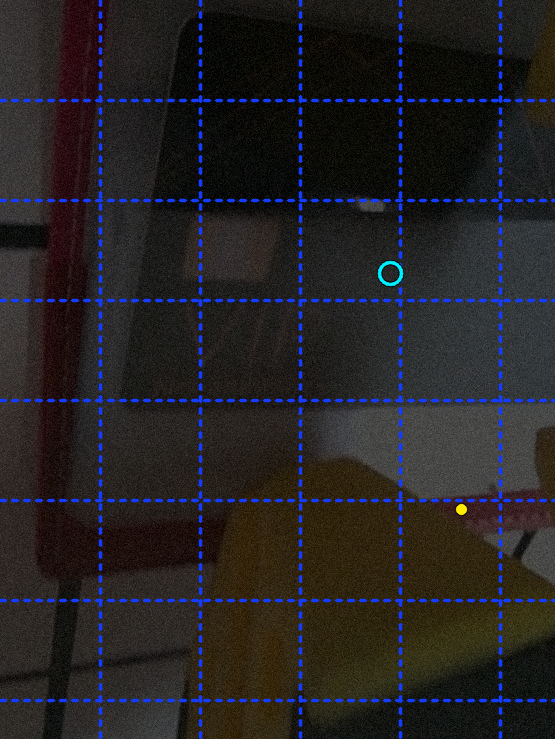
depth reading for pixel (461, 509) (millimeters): 157
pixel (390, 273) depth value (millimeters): 110
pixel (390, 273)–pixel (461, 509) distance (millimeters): 64
